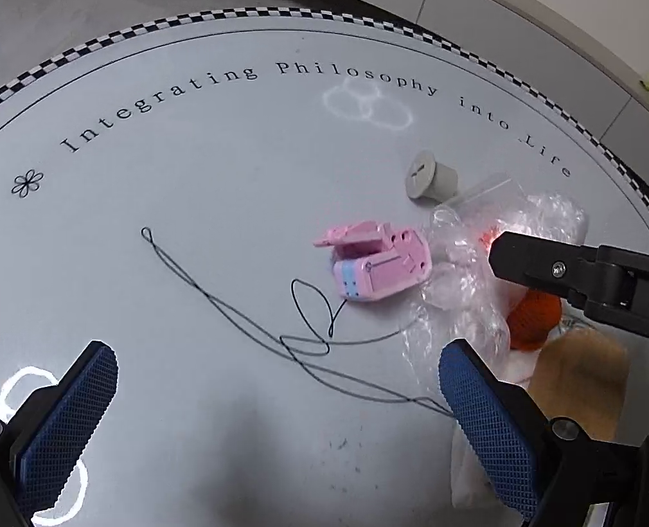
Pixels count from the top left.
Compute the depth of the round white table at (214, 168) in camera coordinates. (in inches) Around 9.2 in
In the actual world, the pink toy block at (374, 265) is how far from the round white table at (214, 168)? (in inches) Around 4.7 in
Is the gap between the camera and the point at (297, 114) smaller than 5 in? No
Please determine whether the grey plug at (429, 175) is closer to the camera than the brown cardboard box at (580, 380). No
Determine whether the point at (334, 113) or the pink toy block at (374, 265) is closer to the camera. The pink toy block at (374, 265)
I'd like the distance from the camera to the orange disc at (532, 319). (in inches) Around 7.6 in
